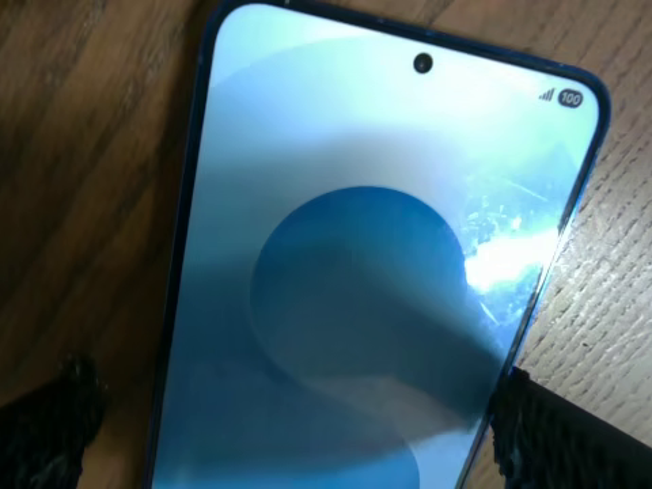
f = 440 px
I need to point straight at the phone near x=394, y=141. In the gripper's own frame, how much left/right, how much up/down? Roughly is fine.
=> 2 cm to the right, 5 cm up
